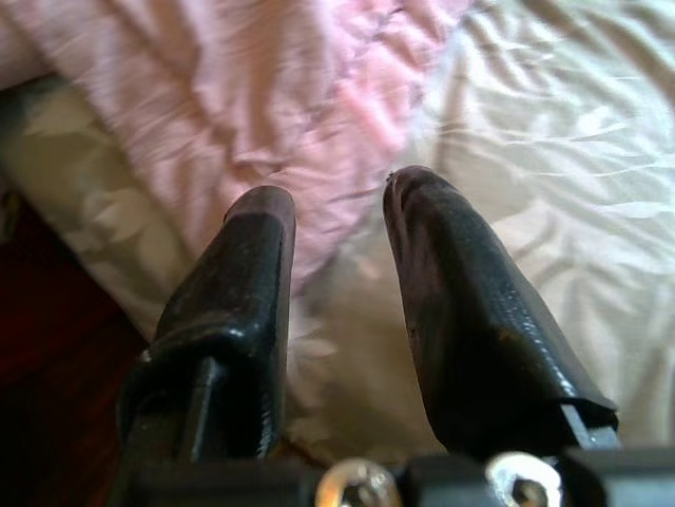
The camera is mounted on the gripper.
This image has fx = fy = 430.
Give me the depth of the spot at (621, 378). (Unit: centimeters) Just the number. 16.9
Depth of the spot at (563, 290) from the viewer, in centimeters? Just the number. 18.4
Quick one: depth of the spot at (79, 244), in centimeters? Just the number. 30.7
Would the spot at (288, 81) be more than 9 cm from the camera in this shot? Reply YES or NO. YES
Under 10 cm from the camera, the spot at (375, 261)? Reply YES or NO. NO
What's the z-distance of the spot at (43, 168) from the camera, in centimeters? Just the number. 28.1
